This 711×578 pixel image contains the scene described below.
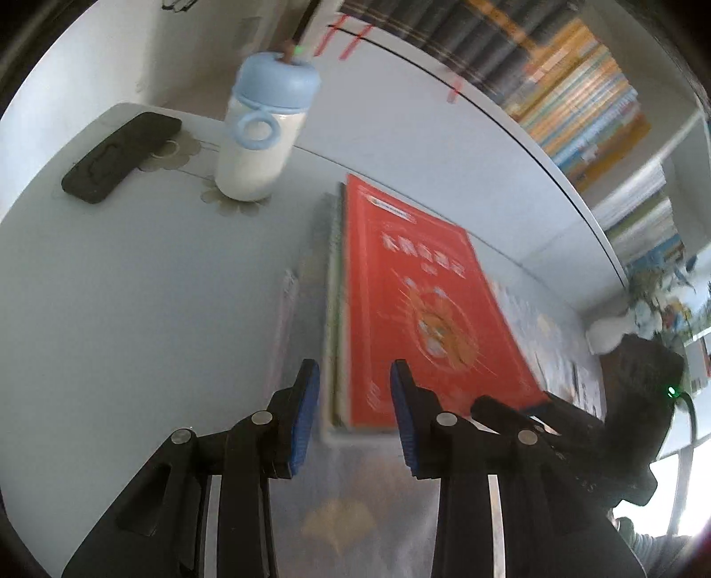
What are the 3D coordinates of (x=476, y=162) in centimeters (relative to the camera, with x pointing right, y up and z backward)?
(16.1, 17.4, -29.8)

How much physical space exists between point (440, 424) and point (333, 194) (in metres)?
0.267

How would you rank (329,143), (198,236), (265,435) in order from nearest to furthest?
(265,435)
(198,236)
(329,143)

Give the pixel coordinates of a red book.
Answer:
(422, 303)

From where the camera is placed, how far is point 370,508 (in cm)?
14.8

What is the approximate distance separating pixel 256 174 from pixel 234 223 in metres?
0.046

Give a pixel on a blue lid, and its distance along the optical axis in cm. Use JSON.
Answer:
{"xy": [275, 83], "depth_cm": 14.1}

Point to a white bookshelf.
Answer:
[670,137]

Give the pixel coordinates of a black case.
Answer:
[120, 156]

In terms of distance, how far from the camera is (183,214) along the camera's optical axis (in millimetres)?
203

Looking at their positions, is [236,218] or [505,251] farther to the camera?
[505,251]

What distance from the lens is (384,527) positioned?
14.5 cm

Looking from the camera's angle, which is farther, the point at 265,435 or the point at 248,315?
the point at 248,315

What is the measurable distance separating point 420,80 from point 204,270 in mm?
284

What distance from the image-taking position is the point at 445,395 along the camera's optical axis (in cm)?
16.1

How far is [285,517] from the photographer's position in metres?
0.123

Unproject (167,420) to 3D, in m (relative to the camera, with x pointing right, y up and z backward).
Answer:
(-0.115, -0.077, -0.131)

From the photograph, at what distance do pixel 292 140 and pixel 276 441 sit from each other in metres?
0.214

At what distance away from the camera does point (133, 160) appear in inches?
7.80

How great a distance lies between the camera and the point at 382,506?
0.152 metres

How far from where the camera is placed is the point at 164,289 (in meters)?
0.168
